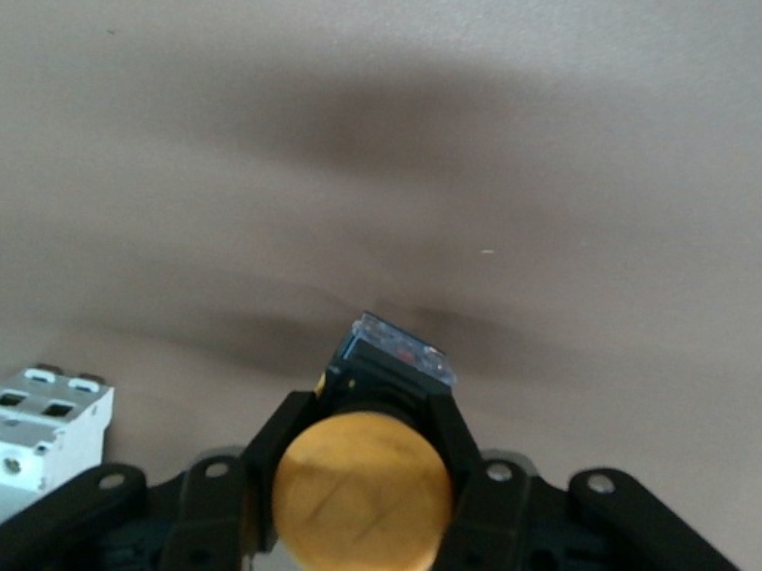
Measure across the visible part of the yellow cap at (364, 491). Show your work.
Actual span ≈ 3.8 cm
Endpoints: (272, 491), (450, 491)
Span in the image = 450 - 272 = 178 px
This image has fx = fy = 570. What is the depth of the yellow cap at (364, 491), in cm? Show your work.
Distance from the camera = focal length * actual span / span in the image = 570 * 3.8 / 178 = 12.2 cm
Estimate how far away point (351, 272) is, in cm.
20.3
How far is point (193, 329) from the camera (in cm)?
21.1
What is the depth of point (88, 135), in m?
0.19
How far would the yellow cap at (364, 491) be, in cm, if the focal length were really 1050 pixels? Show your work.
Distance from the camera = focal length * actual span / span in the image = 1050 * 3.8 / 178 = 22.4 cm
